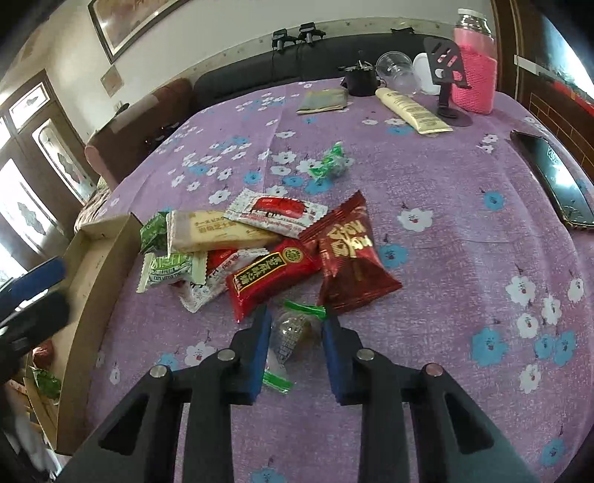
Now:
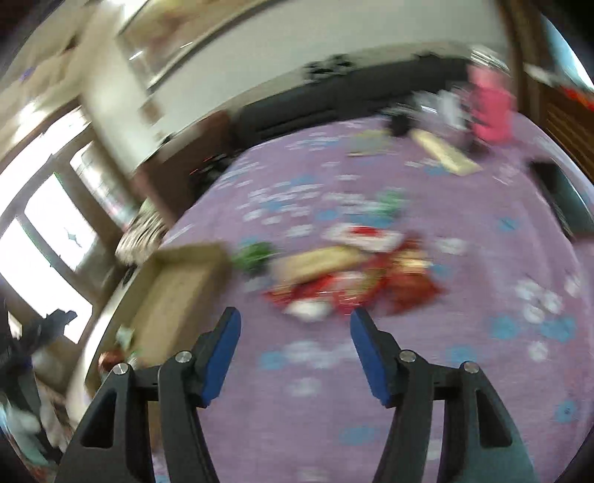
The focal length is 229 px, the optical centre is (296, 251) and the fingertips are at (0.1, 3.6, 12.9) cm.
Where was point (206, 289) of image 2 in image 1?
[112, 270]
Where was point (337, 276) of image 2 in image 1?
[239, 252]
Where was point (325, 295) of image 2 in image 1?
[220, 277]
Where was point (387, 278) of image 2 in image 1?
[316, 260]
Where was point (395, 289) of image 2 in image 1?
[328, 278]
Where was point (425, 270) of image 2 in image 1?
[374, 252]
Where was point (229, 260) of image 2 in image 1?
[139, 234]
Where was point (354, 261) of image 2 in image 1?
[267, 233]
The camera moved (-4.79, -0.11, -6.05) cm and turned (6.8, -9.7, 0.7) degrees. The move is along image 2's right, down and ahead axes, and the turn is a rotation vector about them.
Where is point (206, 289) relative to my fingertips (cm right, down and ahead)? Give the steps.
Match in image 1: (112, 270)
Lens distortion: too large to triangulate
Depth ~ 26.5 cm
Right of the camera ~ -11.0 cm
Down from the camera ~ 4.6 cm
From the fingertips = (right, down, depth) - fingertips = (-11.0, 4.6, 26.5) - (0.1, 3.6, 12.9) = (-11.1, 1.0, 13.6) cm
Between the fingers? no
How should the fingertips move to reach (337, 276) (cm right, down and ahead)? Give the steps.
Match in image 1: (239, 252)
Lens distortion: small
Without the rotation = (239, 252) rotated by (-6.8, 9.7, -0.7) degrees = (279, 279)
Disparity in x = 279 - 337 = -58 px
Pixels from centre = 279 - 296 = -17 px
Depth = (focal length * move right - pixels from centre * move ahead) / disparity = (229 * (-4.79) - (-17) * (-6.05)) / (-58) = (-1096.91 - 102.85) / (-58) = -1199.76 / (-58) = 20.7 cm
Right of the camera = (x - centre x) * depth / focal length = (337 - 296) * 20.7 / 229 = 3.7 cm
Down from the camera = (y - centre y) * depth / focal length = (276 - 251) * 20.7 / 229 = 2.3 cm
From the fingertips = (right, down, depth) - fingertips = (3.7, 2.3, 20.7) - (0.1, 3.6, 12.9) = (3.6, -1.3, 7.8) cm
Between the fingers? no
